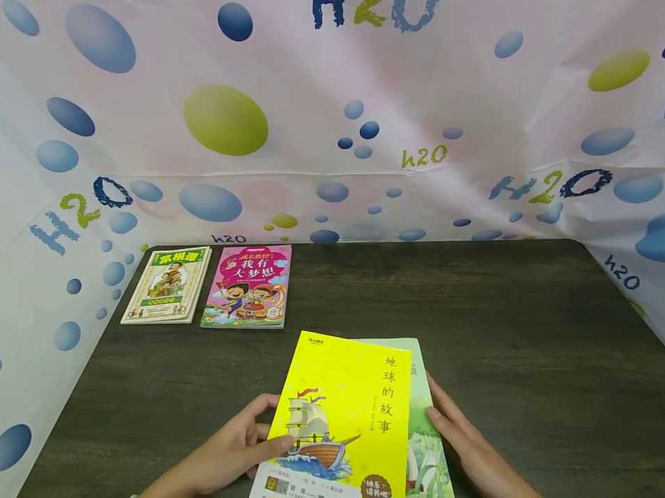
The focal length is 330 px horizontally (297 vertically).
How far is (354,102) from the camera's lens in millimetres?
445

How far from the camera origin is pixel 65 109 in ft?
1.47

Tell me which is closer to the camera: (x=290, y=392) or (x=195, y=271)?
(x=290, y=392)

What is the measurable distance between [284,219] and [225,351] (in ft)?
1.02

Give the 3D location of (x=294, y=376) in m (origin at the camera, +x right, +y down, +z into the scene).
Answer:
(-0.054, 0.200, 0.457)

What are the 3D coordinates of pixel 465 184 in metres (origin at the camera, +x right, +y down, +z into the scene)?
(0.237, -0.130, 0.612)

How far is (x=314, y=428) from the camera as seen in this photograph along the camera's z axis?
0.41m

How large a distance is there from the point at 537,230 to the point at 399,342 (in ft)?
1.53

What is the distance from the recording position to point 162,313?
0.62 m

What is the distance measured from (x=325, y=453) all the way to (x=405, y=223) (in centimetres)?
47.8

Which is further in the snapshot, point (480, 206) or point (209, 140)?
point (480, 206)

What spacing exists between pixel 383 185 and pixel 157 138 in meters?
0.38

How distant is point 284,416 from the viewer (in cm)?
42.0

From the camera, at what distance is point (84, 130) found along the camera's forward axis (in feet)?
1.55

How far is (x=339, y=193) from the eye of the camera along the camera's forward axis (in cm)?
60.6

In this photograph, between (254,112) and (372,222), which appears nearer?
(254,112)

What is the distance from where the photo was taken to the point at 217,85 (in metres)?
0.42

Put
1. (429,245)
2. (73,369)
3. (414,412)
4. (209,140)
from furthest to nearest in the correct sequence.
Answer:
(429,245) > (73,369) > (209,140) > (414,412)

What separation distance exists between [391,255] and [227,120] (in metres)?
0.46

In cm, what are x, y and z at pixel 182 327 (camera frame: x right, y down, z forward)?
(-28.9, 16.8, 60.5)

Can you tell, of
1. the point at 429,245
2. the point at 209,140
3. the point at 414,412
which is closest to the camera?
the point at 414,412

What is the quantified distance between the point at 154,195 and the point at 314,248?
36.0 centimetres

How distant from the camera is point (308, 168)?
538 mm
